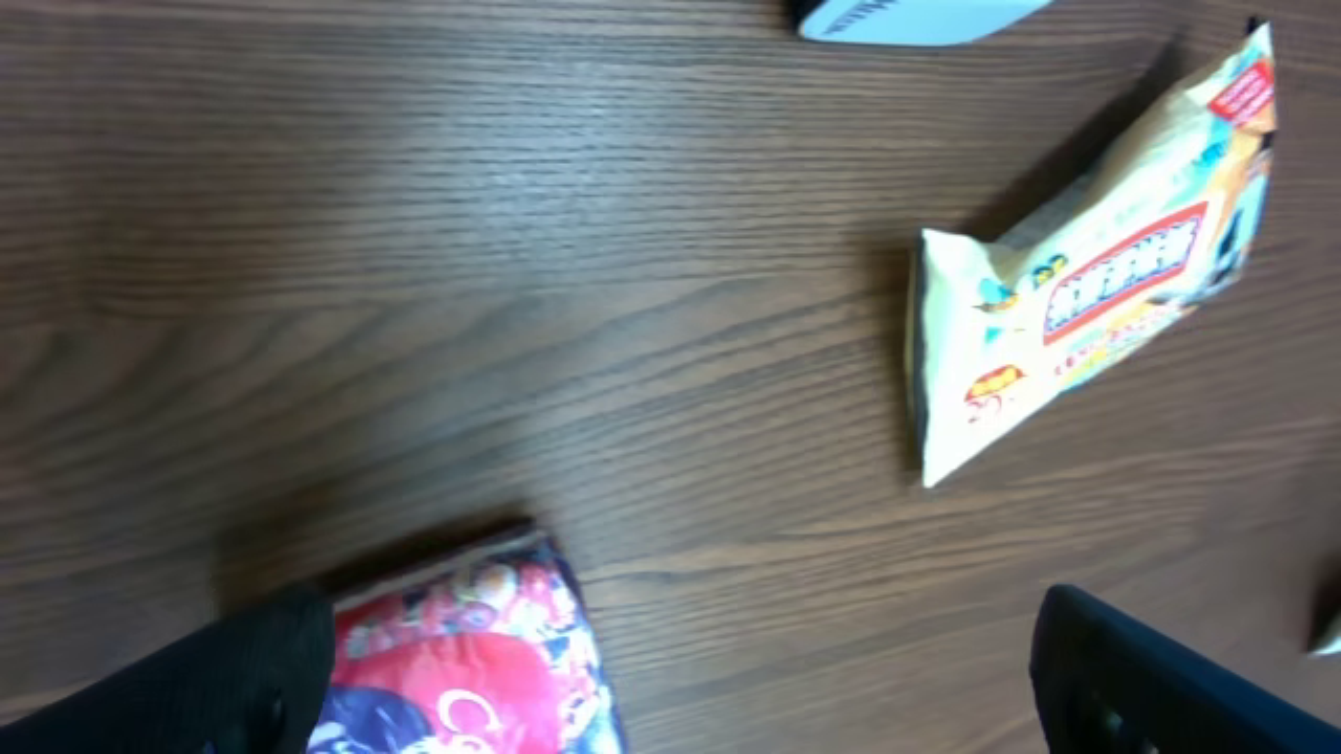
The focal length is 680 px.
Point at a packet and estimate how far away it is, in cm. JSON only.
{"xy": [1036, 313], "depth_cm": 28.8}
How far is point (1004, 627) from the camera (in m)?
0.394
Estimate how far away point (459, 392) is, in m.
0.256
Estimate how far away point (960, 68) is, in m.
0.295
